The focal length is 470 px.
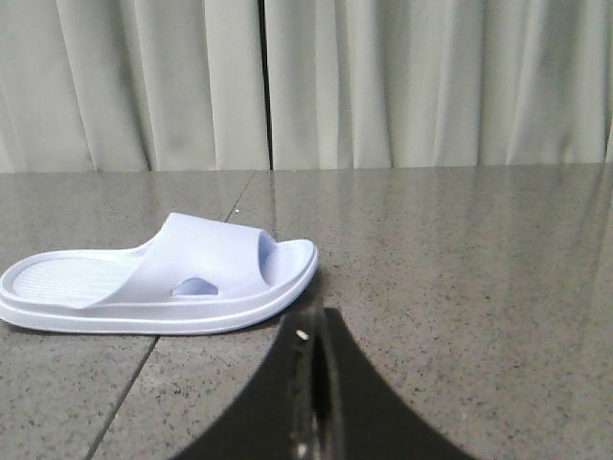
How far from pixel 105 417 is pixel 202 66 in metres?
0.596

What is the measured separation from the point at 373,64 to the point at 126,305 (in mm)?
511

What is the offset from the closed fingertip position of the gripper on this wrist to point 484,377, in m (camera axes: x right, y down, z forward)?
(0.101, 0.059, 0.156)

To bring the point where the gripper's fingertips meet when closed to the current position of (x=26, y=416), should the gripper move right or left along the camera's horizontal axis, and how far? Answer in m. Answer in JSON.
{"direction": "left", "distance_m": 0.152}

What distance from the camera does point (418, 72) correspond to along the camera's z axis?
70.5 centimetres

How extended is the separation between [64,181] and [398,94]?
1.737ft

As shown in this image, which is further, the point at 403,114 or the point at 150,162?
the point at 150,162

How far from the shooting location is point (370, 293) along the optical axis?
1.209ft

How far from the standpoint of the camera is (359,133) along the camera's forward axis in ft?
2.388

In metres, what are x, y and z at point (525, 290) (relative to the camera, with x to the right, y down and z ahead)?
(0.170, 0.055, 0.365)

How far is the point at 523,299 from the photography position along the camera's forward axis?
1.157 ft

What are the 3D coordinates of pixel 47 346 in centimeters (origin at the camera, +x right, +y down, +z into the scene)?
(-17.0, 8.5, 31.7)

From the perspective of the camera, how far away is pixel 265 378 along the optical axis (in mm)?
83

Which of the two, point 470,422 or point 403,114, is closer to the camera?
point 470,422

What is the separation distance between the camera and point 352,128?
0.734 m

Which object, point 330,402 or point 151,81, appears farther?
point 151,81

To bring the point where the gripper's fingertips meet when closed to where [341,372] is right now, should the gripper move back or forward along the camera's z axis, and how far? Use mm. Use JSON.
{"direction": "back", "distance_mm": 33}

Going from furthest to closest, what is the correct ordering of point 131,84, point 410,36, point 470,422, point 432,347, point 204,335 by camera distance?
point 131,84
point 410,36
point 204,335
point 432,347
point 470,422

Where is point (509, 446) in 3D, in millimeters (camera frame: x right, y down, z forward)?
(98, 108, 226)

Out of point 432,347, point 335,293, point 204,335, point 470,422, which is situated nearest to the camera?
point 470,422

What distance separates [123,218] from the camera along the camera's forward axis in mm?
565

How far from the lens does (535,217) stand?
20.49 inches

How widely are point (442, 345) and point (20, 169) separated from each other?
0.755 metres

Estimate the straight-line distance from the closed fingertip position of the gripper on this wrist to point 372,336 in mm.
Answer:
207

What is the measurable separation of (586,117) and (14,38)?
34.09 inches

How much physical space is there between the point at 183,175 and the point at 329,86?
10.46 inches

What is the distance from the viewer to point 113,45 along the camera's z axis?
2.339 feet
